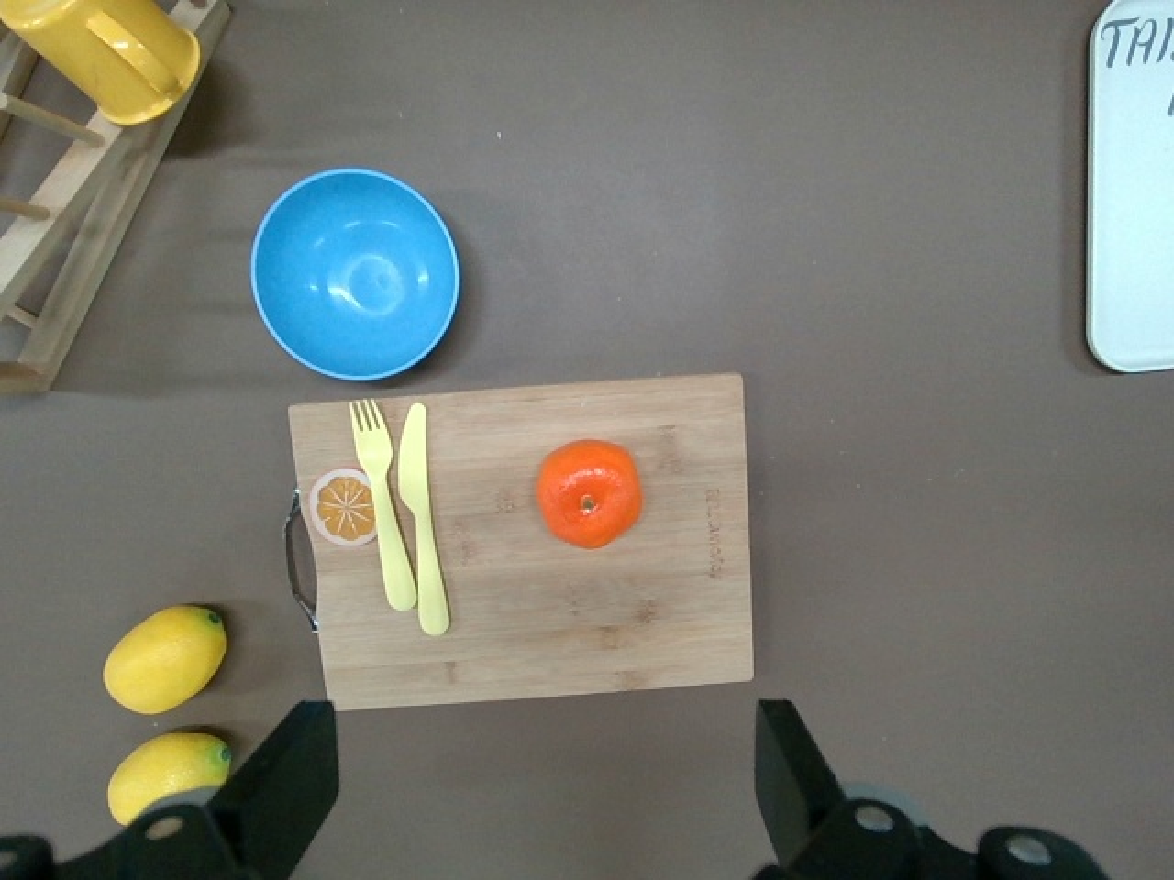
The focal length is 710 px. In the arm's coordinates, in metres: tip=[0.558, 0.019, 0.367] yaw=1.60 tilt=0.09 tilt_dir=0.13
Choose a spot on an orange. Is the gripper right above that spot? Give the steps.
Orange: at (589, 490)
Going straight down, the gripper lands at: (573, 459)
Gap right in the picture ≈ 0.010 m
Gap up in the picture ≈ -0.018 m
Picture right, in the arm's axes = (cos(yaw), sin(yaw)) = (cos(1.60), sin(1.60)) = (-0.029, 1.000)
Picture up, in the arm's axes = (-sin(yaw), cos(yaw)) = (-1.000, -0.029)
Move = gap right × picture right + gap up × picture up = 0.010 × (-0.029, 1.000) + (-0.018) × (-1.000, -0.029) = (0.018, 0.011) m
Target = tip + move = (0.558, 0.019) + (0.018, 0.011) = (0.576, 0.030) m
Length of the move = √(0.018² + 0.011²) = 0.021 m
Lined up (within 0.02 m)? 0.021 ≥ 0.02, so no
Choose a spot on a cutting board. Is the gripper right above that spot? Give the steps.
Cutting board: at (556, 618)
Going straight down, the gripper lands at: (573, 459)
Gap right in the picture ≈ -0.017 m
Gap up in the picture ≈ -0.131 m
Picture right, in the arm's axes = (cos(yaw), sin(yaw)) = (cos(1.60), sin(1.60)) = (-0.029, 1.000)
Picture up, in the arm's axes = (-sin(yaw), cos(yaw)) = (-1.000, -0.029)
Move = gap right × picture right + gap up × picture up = -0.017 × (-0.029, 1.000) + (-0.131) × (-1.000, -0.029) = (0.131, -0.013) m
Target = tip + move = (0.558, 0.019) + (0.131, -0.013) = (0.689, 0.006) m
Length of the move = √(0.131² + (-0.013)²) = 0.132 m
Lined up (within 0.02 m)? 0.132 ≥ 0.02, so no
